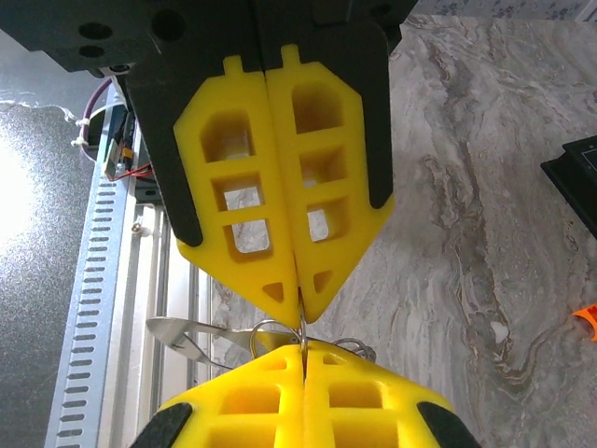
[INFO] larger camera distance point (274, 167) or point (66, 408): point (66, 408)
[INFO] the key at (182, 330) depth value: 33.0 cm
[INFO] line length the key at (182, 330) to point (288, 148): 29.6 cm
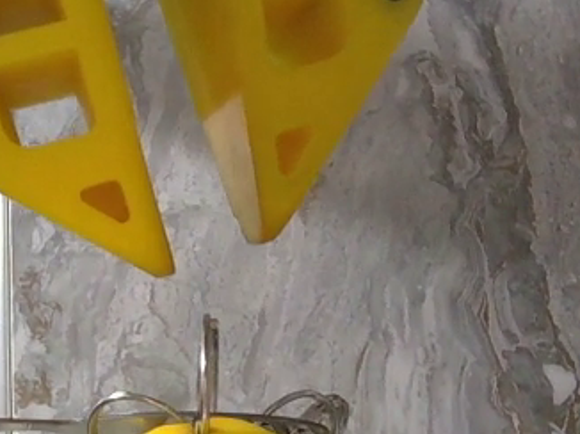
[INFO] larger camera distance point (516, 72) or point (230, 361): point (516, 72)
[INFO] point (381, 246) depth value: 41.3 cm
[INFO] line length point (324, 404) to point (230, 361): 5.2 cm
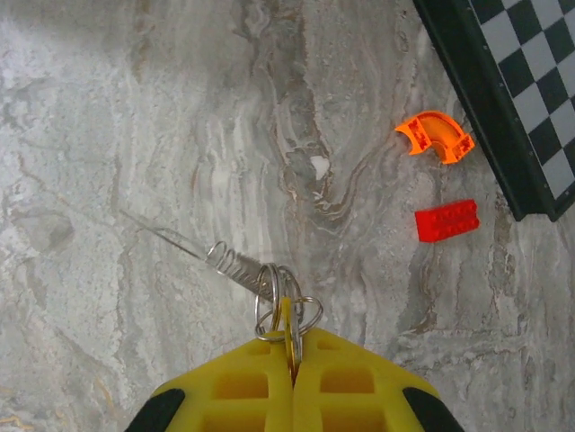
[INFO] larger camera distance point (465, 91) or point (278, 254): point (465, 91)
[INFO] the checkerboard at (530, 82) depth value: 36.1 cm
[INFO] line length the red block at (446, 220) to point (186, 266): 25.1 cm
